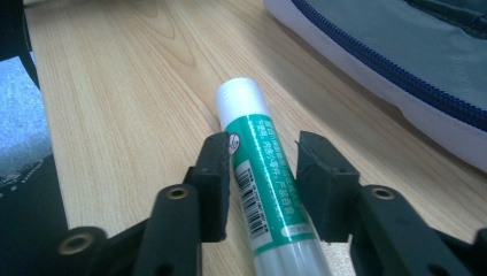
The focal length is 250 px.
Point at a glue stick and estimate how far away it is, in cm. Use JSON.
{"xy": [285, 243], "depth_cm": 7.7}
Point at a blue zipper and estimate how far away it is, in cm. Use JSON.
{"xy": [462, 110], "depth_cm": 9.1}
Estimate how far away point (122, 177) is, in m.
0.128
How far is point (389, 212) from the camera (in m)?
0.060
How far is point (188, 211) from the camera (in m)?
0.061
